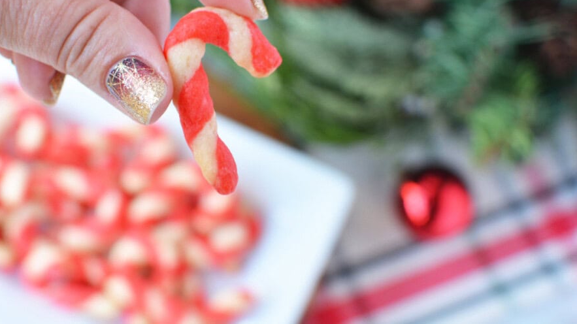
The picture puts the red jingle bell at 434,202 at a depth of 16.0 inches.
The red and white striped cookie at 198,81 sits 9.9 inches from the camera.
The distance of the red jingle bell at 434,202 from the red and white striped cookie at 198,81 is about 7.7 inches.
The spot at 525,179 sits 17.6 inches from the camera.
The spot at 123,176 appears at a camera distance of 16.7 inches.
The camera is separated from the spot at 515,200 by 17.4 inches.
